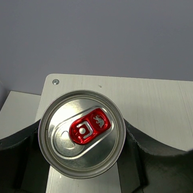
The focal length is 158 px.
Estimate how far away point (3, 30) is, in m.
0.411
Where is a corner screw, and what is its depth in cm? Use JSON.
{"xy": [56, 81], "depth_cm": 27.9}
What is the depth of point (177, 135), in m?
0.232
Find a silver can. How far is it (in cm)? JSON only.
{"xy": [82, 138], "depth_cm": 10.4}
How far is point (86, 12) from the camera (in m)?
0.332
